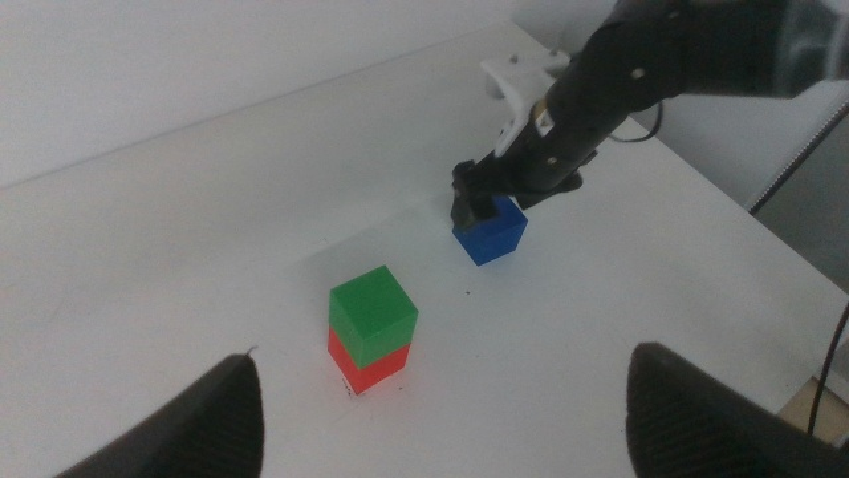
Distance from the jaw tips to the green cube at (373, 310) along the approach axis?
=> 302 millimetres.
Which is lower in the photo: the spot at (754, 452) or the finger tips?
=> The spot at (754, 452) is lower in the photo.
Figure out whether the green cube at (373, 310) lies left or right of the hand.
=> Easy: left.
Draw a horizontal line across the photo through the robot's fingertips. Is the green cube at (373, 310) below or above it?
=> The green cube at (373, 310) appears above the robot's fingertips in the photo.
